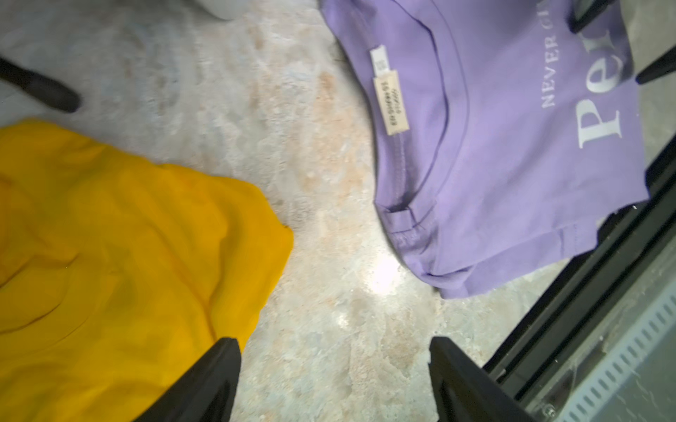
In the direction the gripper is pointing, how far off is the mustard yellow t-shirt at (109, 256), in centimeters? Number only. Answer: 7.1
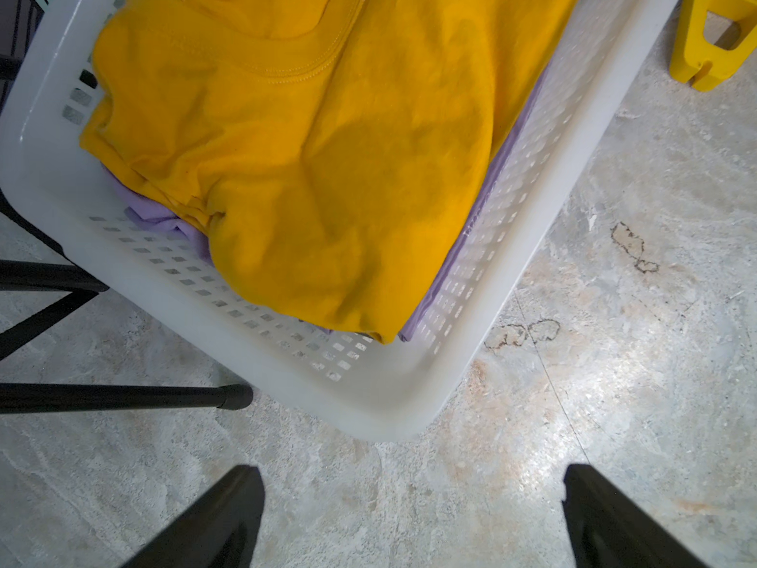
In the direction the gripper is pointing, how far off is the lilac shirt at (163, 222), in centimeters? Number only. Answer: 12.6
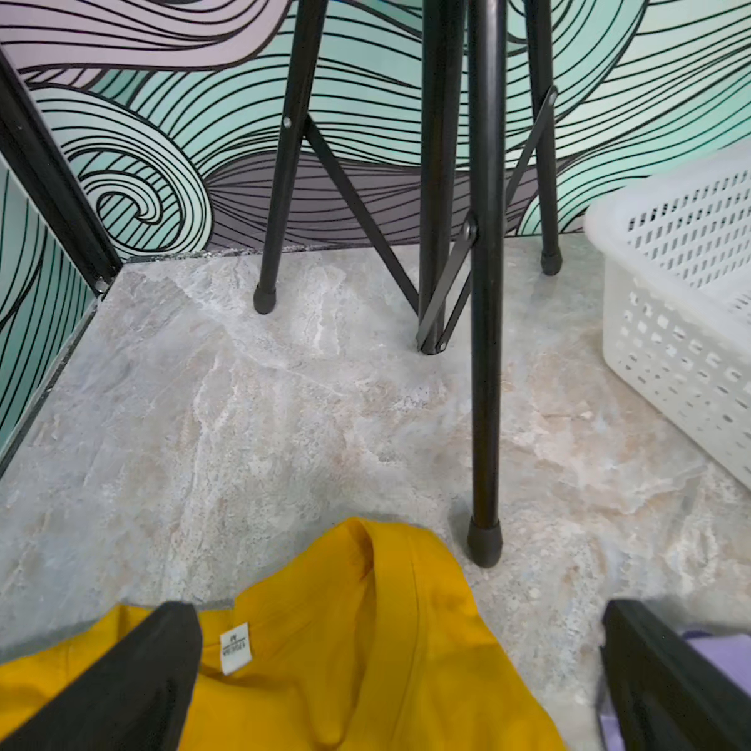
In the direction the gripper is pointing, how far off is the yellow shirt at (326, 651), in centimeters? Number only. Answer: 5.2
